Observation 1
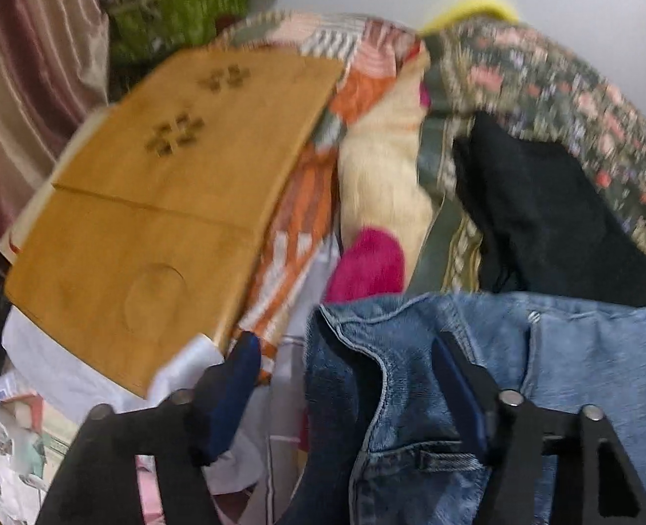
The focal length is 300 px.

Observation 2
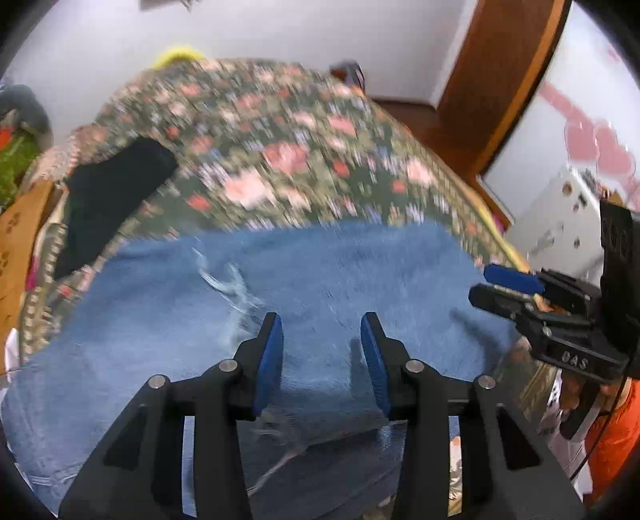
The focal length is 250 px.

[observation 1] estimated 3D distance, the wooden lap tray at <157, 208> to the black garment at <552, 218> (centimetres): 37
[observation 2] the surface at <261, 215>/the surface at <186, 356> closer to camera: surface at <186, 356>
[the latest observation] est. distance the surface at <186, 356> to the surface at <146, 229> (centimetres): 14
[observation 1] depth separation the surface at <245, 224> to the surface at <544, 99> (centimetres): 5
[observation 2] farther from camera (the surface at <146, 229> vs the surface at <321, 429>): surface at <146, 229>
